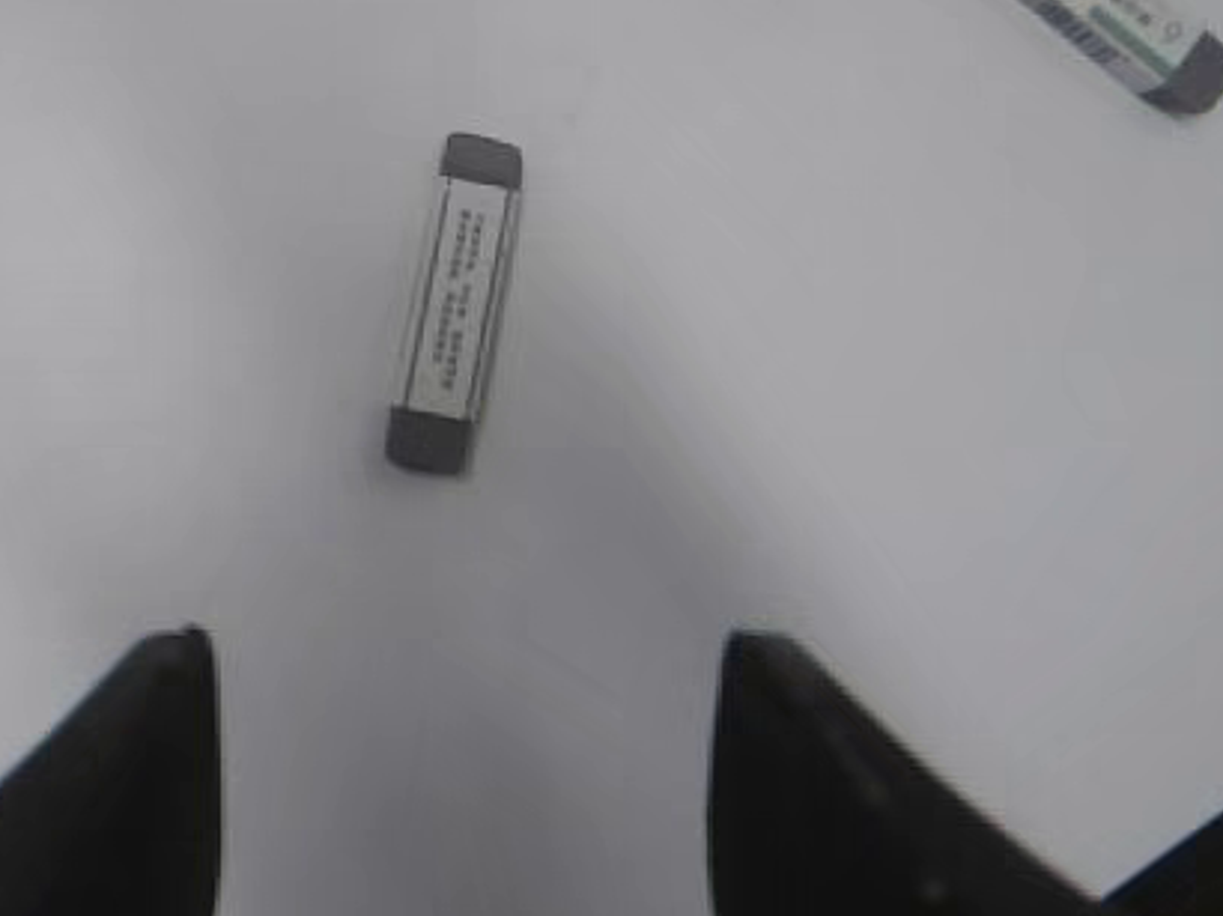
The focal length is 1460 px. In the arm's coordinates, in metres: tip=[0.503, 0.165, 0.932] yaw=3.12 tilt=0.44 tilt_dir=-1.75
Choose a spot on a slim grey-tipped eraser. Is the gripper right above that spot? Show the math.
Slim grey-tipped eraser: at (481, 174)
Spot straight below the gripper: (385, 566)
Error right in the image ≈ 0.016 m
Error up in the image ≈ 0.074 m
Image right, in the arm's axes = (cos(yaw), sin(yaw)) = (cos(3.12), sin(3.12)) = (-1.000, 0.022)
Image up, in the arm's axes = (-sin(yaw), cos(yaw)) = (-0.022, -1.000)
Move = error right × image right + error up × image up = 0.016 × (-1.000, 0.022) + 0.074 × (-0.022, -1.000) = (-0.018, -0.074) m
Goal = tip + move = (0.503, 0.165) + (-0.018, -0.074) = (0.485, 0.091) m
Distance to move = √((-0.018)² + (-0.074)²) = 0.076 m
Lined up (within 0.02 m)? 0.076 ≥ 0.02, so no
